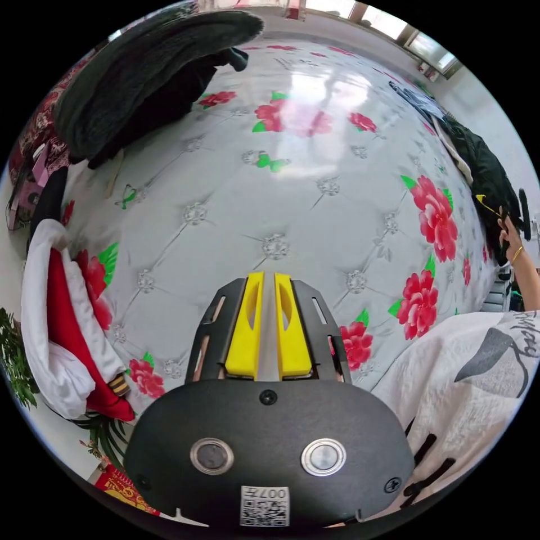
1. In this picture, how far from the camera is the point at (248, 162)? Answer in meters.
roughly 0.24 m
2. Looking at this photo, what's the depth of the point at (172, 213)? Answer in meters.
roughly 0.23 m
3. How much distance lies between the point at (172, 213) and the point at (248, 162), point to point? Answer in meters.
roughly 0.16 m
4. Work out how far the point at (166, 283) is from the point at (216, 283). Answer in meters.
roughly 0.09 m
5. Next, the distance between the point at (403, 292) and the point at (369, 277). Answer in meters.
roughly 0.10 m
